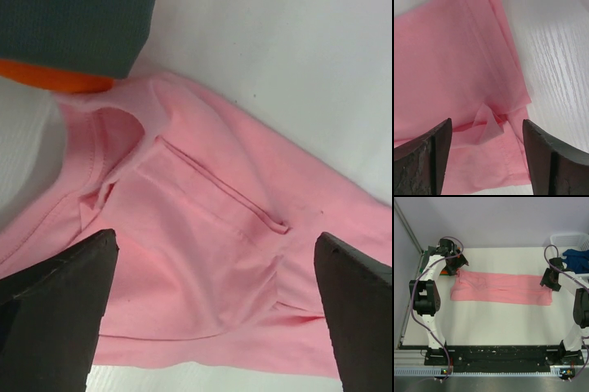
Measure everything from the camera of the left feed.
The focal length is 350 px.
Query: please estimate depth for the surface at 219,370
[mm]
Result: 346 millimeters
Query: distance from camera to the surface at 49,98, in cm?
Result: 19.3 centimeters
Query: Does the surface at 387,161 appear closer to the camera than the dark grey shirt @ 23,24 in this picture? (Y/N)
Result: N
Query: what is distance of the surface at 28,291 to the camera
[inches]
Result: 3.4 inches
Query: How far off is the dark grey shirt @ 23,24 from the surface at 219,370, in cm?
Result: 33.2 centimeters
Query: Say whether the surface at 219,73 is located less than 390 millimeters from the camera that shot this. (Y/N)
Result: Y
